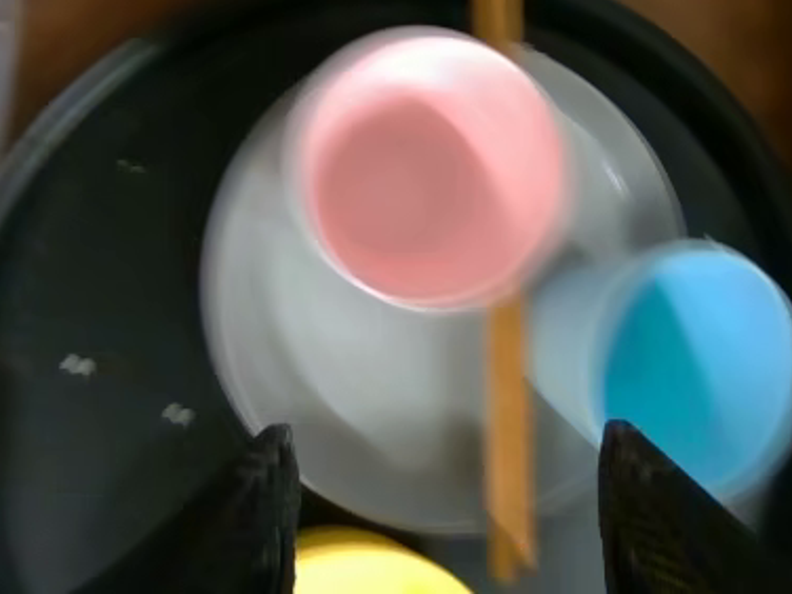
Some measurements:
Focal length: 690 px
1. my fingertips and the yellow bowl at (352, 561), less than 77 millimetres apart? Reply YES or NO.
NO
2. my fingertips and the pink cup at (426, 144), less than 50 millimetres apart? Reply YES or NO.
NO
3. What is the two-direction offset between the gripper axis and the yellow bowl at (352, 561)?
left 33 millimetres, down 129 millimetres
